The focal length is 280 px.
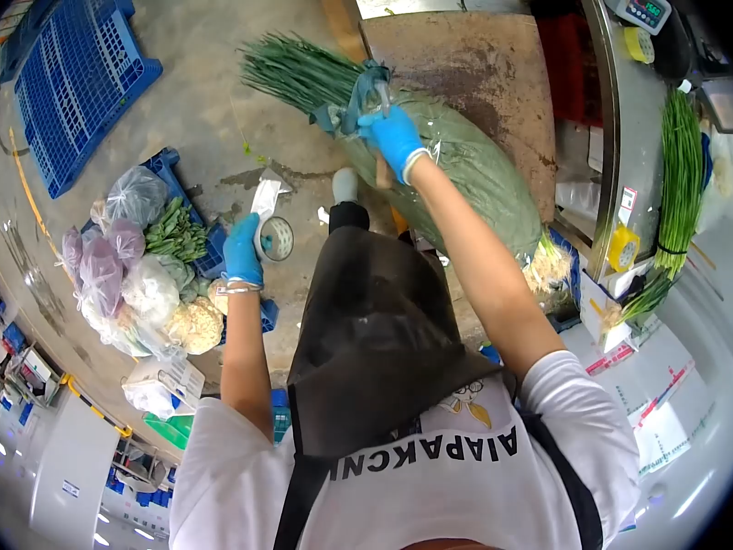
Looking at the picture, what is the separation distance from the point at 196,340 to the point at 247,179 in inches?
33.60

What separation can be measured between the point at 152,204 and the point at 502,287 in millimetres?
1181

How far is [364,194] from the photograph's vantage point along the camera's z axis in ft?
3.848

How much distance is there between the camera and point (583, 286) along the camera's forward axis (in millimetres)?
1148

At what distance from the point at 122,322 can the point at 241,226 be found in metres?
0.848

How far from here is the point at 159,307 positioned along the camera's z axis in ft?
3.041

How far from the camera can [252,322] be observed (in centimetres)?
41.4

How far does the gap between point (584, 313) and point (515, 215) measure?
122.7 cm

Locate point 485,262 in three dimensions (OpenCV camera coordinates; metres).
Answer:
(0.144, -0.014, 0.318)

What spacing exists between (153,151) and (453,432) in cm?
154.9

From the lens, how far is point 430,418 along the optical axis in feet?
0.702

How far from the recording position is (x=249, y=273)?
0.416 metres

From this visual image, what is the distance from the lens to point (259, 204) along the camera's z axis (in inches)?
18.30

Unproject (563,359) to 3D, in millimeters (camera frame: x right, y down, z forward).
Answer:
(203, 86, 226)

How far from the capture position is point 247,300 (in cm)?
41.6

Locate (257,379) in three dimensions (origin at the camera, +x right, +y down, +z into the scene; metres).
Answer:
(-0.164, 0.161, 0.388)

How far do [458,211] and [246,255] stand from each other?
32.4cm

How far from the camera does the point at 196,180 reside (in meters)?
1.100
